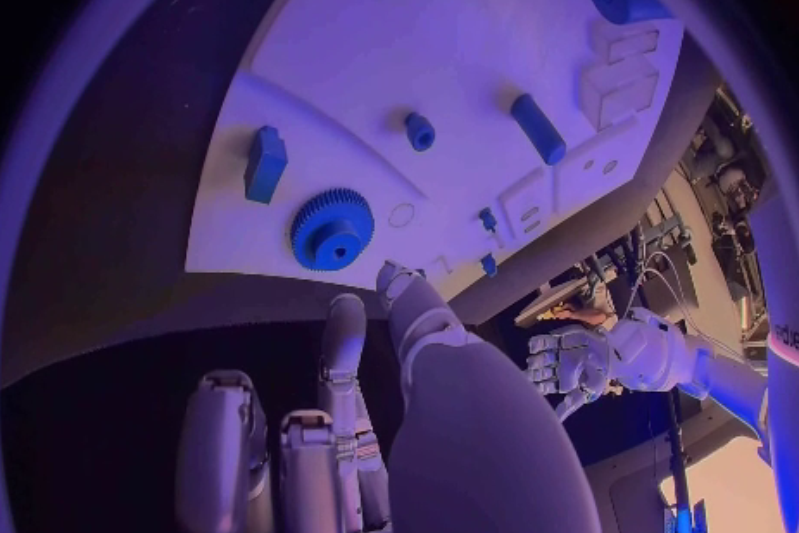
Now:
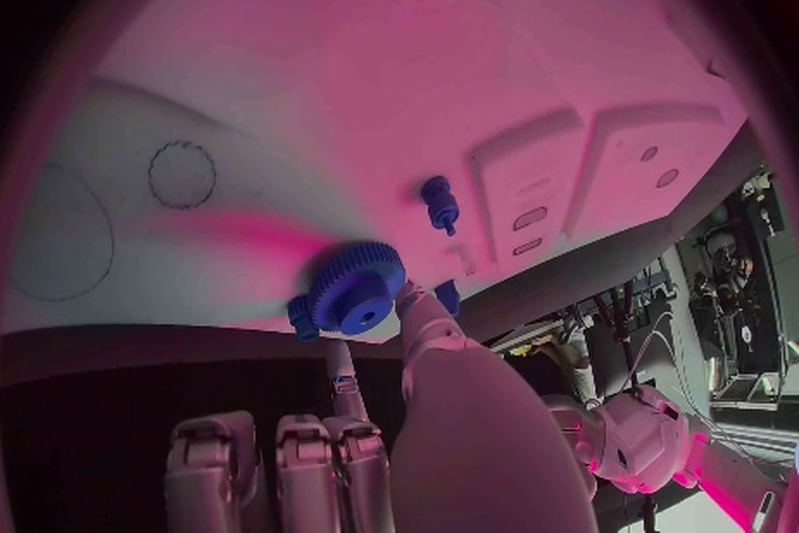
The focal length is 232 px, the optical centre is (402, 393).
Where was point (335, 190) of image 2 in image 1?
[447, 219]
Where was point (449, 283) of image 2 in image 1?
[489, 255]
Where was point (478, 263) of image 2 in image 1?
[505, 241]
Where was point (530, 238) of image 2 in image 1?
[533, 222]
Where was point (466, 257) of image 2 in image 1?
[498, 239]
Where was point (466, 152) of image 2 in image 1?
[496, 197]
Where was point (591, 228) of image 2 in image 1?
[571, 206]
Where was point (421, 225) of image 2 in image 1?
[478, 229]
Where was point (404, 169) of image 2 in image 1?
[473, 208]
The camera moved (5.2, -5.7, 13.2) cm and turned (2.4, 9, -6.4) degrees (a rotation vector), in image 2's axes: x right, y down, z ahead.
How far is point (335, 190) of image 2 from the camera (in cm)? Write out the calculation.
Match in image 1: (447, 219)
Lens distortion: too large to triangulate
Depth by eye ≈ 7.6 cm
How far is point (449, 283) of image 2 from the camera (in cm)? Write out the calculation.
Match in image 1: (489, 255)
Lens distortion: too large to triangulate
Depth by eye ≈ 19.1 cm
